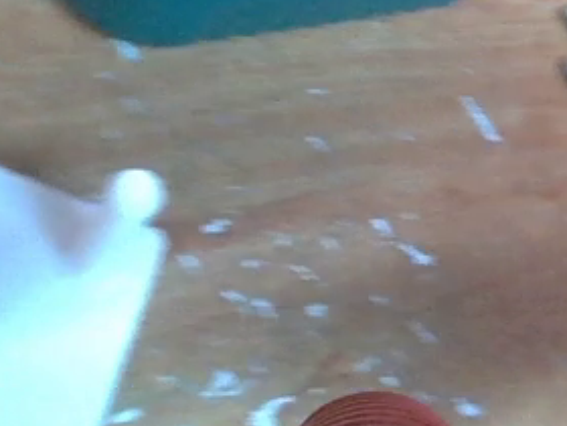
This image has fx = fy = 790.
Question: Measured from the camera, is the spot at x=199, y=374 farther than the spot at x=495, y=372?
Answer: No

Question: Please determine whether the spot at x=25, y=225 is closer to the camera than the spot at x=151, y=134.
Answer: Yes

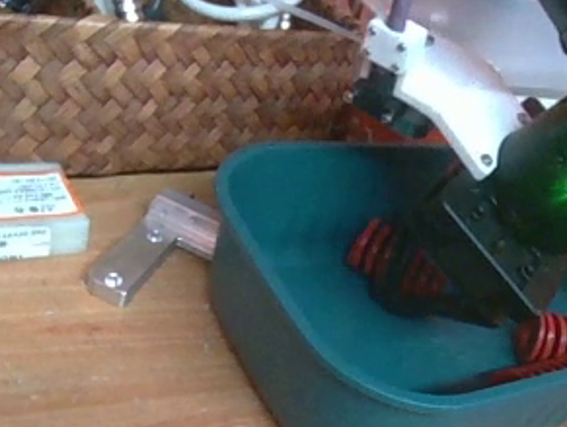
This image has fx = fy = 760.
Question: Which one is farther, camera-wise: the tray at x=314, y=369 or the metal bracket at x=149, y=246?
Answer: metal bracket

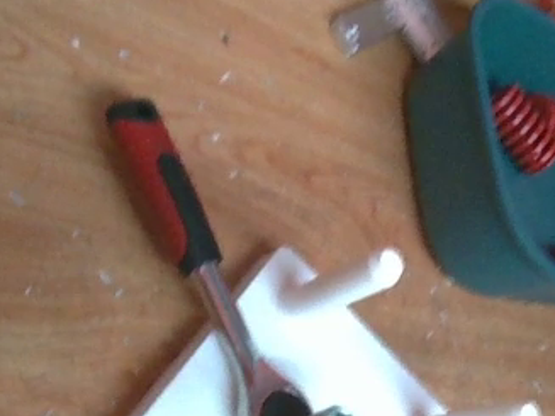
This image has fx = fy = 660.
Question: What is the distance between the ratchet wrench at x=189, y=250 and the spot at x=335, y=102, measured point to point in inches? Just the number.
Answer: 5.4

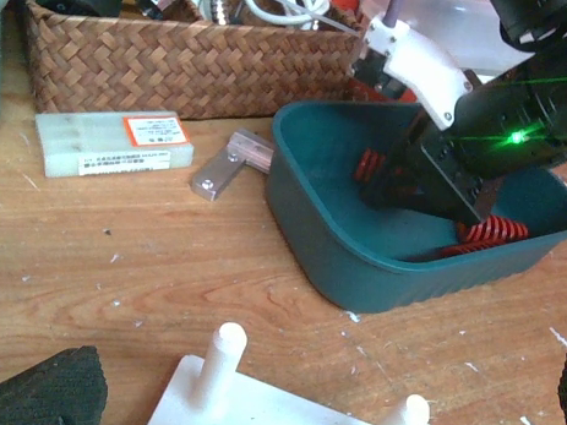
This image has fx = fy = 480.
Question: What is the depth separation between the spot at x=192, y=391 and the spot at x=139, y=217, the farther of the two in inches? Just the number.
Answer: 3.6

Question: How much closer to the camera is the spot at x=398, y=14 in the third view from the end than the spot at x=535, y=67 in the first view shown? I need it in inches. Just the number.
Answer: 4.3

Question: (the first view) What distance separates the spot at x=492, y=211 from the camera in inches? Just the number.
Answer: 14.3

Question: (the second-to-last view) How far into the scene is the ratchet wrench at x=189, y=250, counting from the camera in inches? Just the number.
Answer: 9.4

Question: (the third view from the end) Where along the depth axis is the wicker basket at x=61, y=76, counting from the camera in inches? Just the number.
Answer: 14.3

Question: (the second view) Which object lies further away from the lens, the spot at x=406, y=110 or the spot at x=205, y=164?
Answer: spot at x=205, y=164

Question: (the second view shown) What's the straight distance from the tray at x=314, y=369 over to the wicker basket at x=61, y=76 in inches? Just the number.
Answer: 7.3

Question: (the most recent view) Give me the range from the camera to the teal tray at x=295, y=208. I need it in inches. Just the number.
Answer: 12.1

